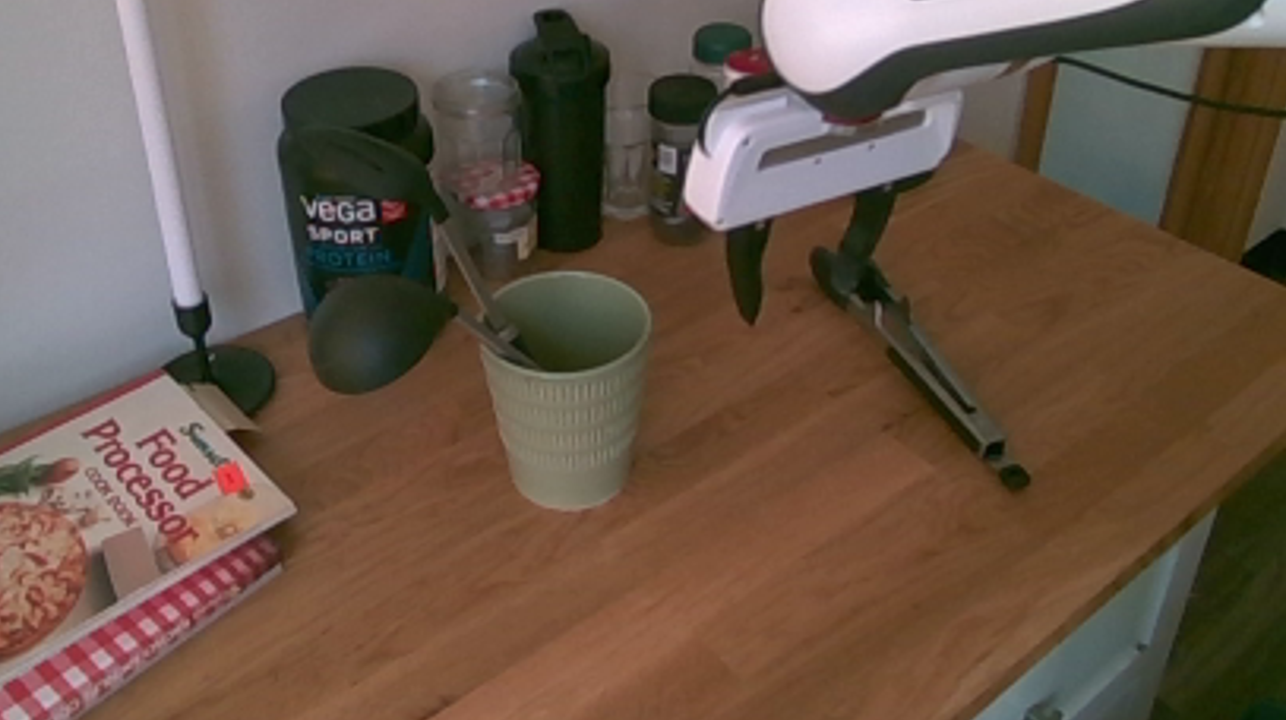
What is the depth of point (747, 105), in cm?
75.1
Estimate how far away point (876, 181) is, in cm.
82.6
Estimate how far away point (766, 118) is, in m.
0.747
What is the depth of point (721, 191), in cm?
75.8
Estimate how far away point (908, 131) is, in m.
0.815
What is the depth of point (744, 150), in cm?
74.8
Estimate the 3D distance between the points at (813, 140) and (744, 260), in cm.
9.7
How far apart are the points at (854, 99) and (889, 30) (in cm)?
4.3
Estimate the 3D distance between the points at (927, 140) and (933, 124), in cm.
1.2
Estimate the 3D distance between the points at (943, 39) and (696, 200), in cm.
24.7
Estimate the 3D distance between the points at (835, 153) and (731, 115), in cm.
8.6
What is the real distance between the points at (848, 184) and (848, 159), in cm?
2.1
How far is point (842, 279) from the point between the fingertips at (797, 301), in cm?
4.0
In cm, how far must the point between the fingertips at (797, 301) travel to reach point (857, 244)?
5.8
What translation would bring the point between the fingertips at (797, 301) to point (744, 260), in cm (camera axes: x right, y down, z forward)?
-4.6, -3.2, -5.6
